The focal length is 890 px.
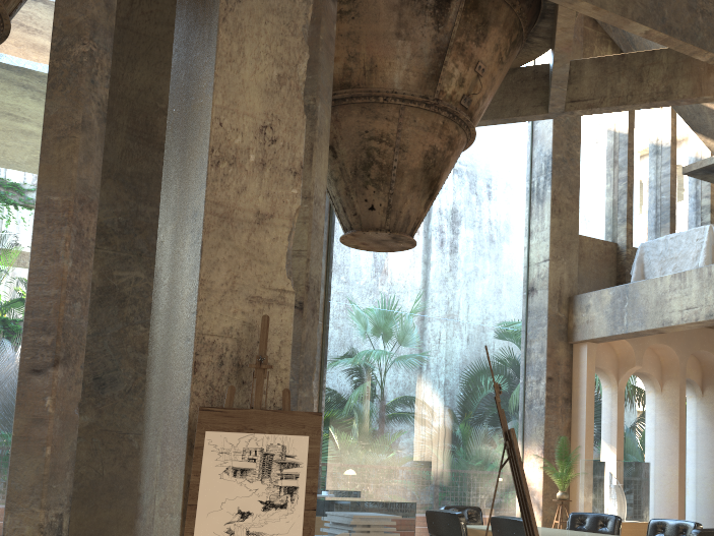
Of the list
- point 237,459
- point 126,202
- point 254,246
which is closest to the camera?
point 237,459

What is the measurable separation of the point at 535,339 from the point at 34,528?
8.85 m

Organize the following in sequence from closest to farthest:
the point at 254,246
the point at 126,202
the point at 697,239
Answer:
1. the point at 254,246
2. the point at 126,202
3. the point at 697,239

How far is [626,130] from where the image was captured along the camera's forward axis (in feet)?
47.8

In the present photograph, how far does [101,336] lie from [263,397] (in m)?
3.76

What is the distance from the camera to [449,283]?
5647cm

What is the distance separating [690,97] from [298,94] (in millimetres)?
6173

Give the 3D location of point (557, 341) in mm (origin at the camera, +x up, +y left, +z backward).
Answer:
(-1095, -3013, -13259)

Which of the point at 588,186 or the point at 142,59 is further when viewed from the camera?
the point at 588,186

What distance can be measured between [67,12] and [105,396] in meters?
3.62

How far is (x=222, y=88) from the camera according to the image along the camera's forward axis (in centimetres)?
577

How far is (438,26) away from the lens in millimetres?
8913

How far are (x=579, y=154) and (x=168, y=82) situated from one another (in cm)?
715

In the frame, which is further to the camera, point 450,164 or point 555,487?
point 555,487

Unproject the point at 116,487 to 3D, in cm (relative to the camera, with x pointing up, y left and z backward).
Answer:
(-215, 235, -872)

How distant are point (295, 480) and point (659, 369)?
1076cm

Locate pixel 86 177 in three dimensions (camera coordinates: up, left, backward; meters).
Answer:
(0.65, 1.97, -6.80)

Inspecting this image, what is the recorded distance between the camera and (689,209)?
175 feet

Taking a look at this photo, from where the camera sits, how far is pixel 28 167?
49.5 m

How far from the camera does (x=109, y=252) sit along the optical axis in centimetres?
880

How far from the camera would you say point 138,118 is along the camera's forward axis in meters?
9.19

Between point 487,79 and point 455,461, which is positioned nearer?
point 487,79

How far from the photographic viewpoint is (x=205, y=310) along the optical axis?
17.9ft
